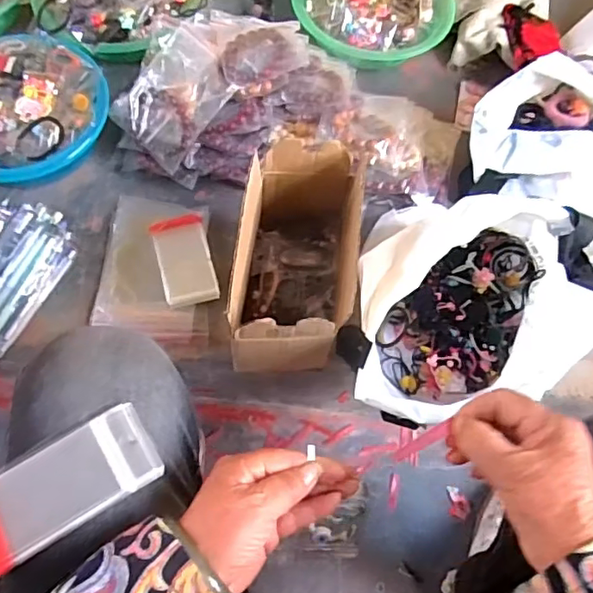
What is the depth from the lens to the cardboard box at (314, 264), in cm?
62.8
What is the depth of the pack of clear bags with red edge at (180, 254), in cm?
71.9
